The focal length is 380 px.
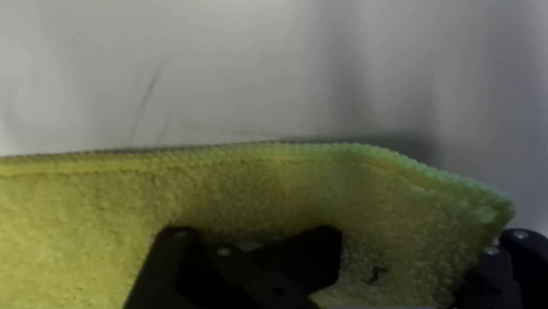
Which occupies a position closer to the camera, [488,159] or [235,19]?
[235,19]

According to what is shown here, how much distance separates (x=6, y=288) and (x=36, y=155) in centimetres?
4.9

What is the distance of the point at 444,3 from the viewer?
0.122 m

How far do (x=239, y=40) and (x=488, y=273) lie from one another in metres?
0.098

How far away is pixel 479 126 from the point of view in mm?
136

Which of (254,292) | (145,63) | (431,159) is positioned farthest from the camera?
(431,159)

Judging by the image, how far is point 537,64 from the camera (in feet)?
0.433

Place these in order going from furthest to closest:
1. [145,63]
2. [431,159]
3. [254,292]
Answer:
[431,159], [145,63], [254,292]

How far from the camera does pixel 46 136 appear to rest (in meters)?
0.116

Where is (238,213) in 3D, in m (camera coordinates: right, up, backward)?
(-0.012, -0.019, -0.125)

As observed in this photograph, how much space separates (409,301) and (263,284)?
3.6 centimetres

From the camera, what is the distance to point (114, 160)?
4.56 inches

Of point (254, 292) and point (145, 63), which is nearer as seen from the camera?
point (254, 292)

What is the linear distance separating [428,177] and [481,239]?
0.024 meters

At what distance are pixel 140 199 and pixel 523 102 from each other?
133 mm

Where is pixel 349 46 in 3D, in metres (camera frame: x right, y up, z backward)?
(0.023, 0.033, -0.122)

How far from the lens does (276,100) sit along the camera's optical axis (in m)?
0.123

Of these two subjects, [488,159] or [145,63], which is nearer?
[145,63]

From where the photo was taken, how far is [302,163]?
12.2 cm

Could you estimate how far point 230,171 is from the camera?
0.121 meters

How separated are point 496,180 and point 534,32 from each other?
5.1 cm

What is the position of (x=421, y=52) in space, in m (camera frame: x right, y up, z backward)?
(0.047, 0.032, -0.126)

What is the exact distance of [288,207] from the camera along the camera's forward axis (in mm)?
127
